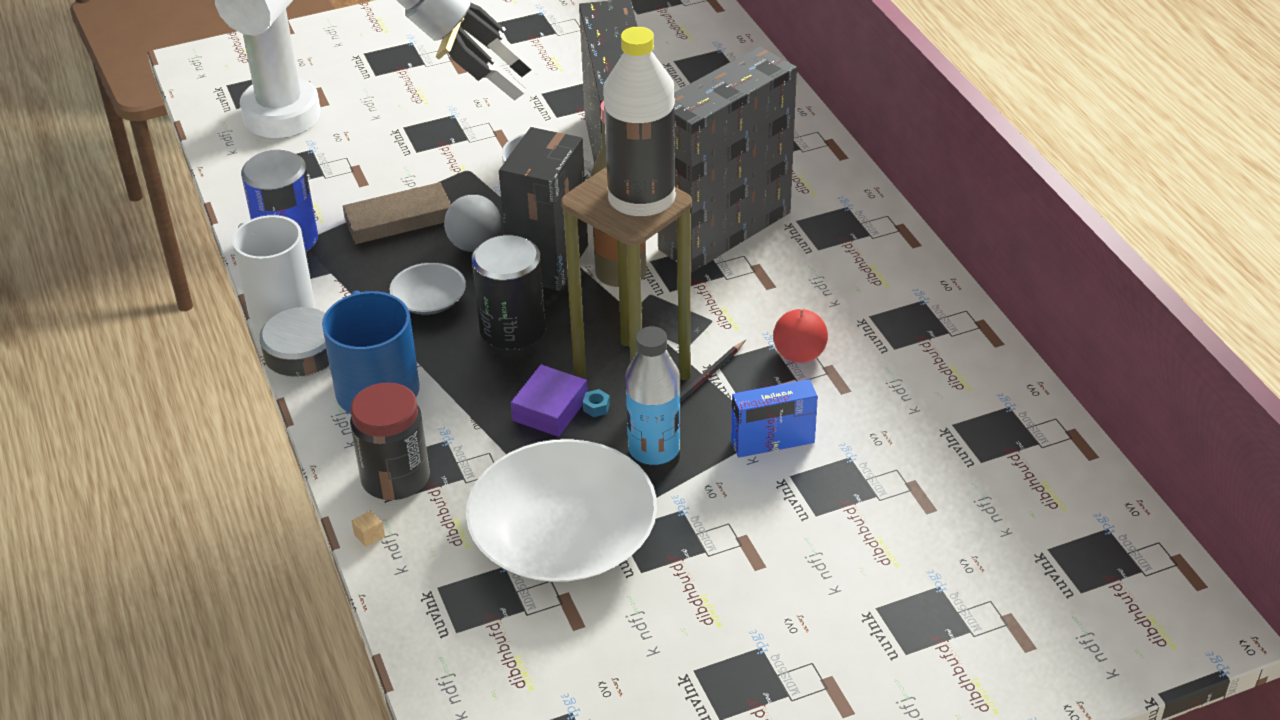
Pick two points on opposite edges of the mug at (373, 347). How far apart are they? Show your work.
True size ≈ 8.8 cm
Edge pixels: (328, 356), (412, 341)
Apparent size = sqrt((412 - 328)^2 + (356 - 341)^2) = 85 px
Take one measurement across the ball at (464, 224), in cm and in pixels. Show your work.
True size ≈ 6.4 cm
Edge pixels: (448, 235), (495, 206)
Apparent size = sqrt((495 - 448)^2 + (235 - 206)^2) = 55 px
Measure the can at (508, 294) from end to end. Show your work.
True size ≈ 12.5 cm
Edge pixels: (504, 236), (513, 349)
Apparent size = sqrt((513 - 504)^2 + (349 - 236)^2) = 113 px
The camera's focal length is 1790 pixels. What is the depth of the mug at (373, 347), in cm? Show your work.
Depth = focal length * true size / apparent size = 1790 * 8.8 / 85 = 185.3 cm
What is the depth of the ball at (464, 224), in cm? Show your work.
Depth = focal length * true size / apparent size = 1790 * 6.4 / 55 = 208.3 cm
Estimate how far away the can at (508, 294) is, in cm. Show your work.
Depth = focal length * true size / apparent size = 1790 * 12.5 / 113 = 198.0 cm
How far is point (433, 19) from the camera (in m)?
2.07
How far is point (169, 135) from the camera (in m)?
3.79
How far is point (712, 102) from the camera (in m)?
1.97
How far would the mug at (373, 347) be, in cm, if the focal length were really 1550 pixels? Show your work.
Depth = focal length * true size / apparent size = 1550 * 8.8 / 85 = 160.5 cm
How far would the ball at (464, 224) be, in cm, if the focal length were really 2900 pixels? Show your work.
Depth = focal length * true size / apparent size = 2900 * 6.4 / 55 = 337.5 cm
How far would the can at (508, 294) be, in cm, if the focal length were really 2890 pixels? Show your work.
Depth = focal length * true size / apparent size = 2890 * 12.5 / 113 = 319.7 cm
